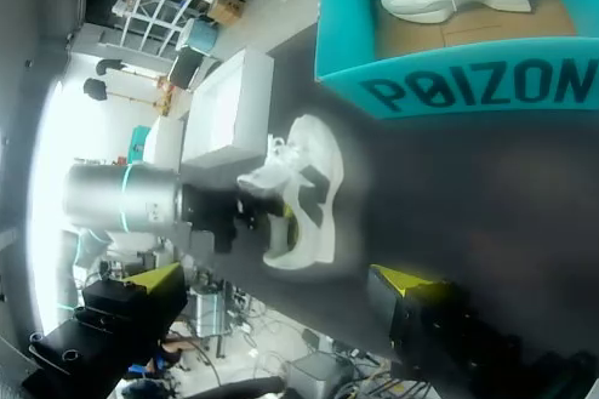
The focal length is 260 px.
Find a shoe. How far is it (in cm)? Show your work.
Location: (302, 170)
Edges: (280, 139), (320, 260)
Size in pixels = √((320 - 280)² + (260 - 139)²) = 127 px
Physical size ≈ 23.2 cm
Distance = focal length × physical size / size in pixels = 260 × 23.2 / 127 = 47.5 cm
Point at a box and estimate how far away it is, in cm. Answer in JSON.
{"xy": [227, 10], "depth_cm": 268.9}
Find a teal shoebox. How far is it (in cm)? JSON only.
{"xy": [469, 67], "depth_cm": 18.9}
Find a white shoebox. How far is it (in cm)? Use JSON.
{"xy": [216, 125], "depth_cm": 87.1}
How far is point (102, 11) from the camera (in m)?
3.31
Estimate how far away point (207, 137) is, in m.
0.85
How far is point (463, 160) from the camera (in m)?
0.29
